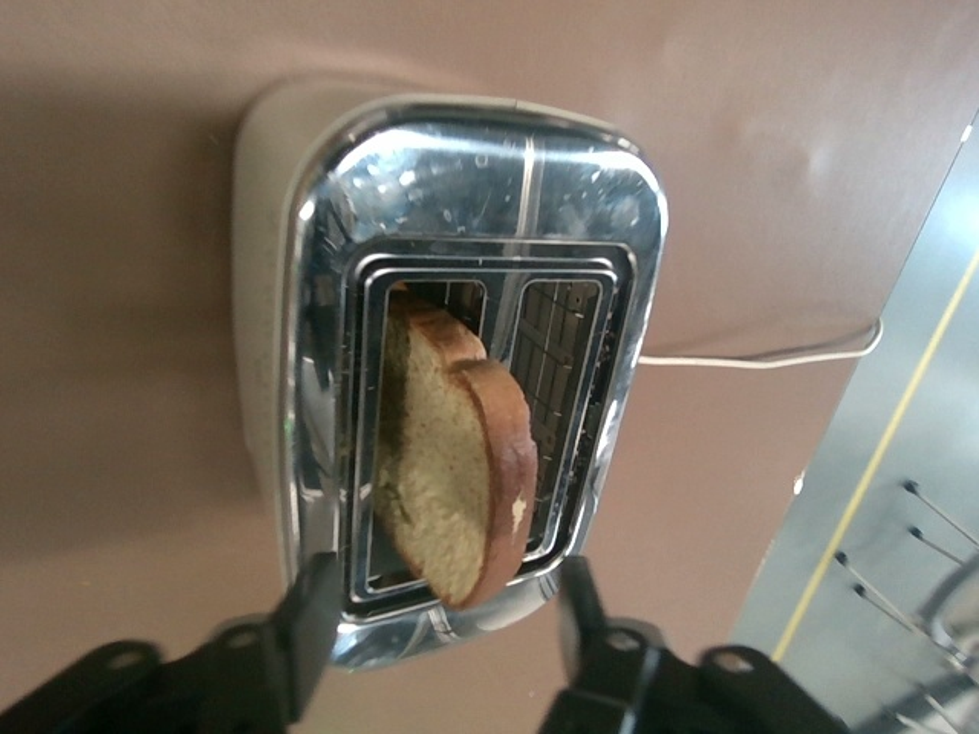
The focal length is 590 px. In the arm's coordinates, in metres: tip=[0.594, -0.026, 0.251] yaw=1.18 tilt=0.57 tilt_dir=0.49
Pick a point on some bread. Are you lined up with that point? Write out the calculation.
Bread: at (453, 459)
Going straight down, the gripper lands at: (375, 450)
Offset right in the picture ~ 0.021 m
Offset up in the picture ~ 0.006 m
Picture right, in the arm's axes = (cos(yaw), sin(yaw)) = (cos(1.18), sin(1.18)) = (0.381, 0.925)
Picture up, in the arm's axes = (-sin(yaw), cos(yaw)) = (-0.925, 0.381)
Move = offset right * picture right + offset up * picture up = 0.021 * (0.381, 0.925) + 0.006 * (-0.925, 0.381) = (0.002, 0.022) m
Goal = tip + move = (0.594, -0.026) + (0.002, 0.022) = (0.596, -0.004) m
Length of the move = sqrt(0.002**2 + 0.022**2) = 0.022 m
Lined up (within 0.02 m)? 0.022 >= 0.02, so no
